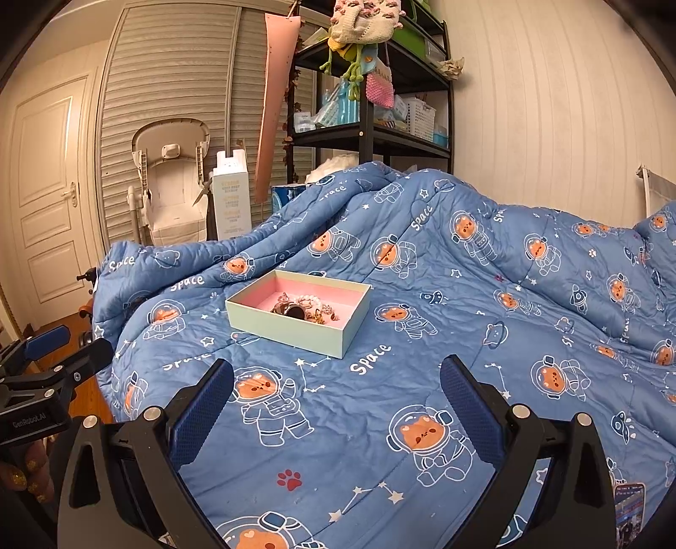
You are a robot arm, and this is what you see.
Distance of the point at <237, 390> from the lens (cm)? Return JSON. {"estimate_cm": 27.2}
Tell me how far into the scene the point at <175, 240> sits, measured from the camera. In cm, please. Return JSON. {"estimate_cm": 115.6}
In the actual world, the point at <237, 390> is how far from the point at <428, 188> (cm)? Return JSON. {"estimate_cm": 55.4}
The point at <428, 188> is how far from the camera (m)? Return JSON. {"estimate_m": 0.550}
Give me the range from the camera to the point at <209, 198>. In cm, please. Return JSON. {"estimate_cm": 124.2}
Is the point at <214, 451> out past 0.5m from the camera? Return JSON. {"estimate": false}
